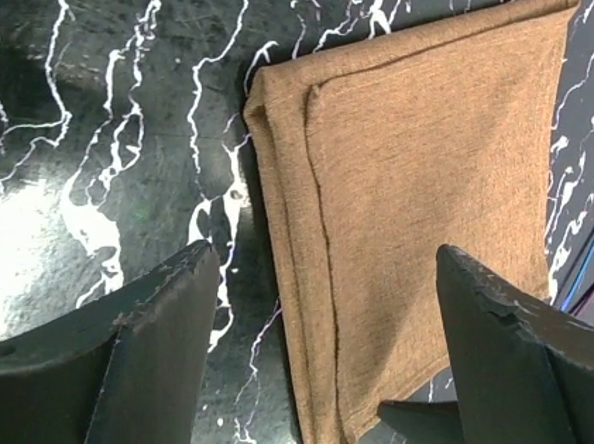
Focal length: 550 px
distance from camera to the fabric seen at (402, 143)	29.8 cm
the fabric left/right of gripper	right
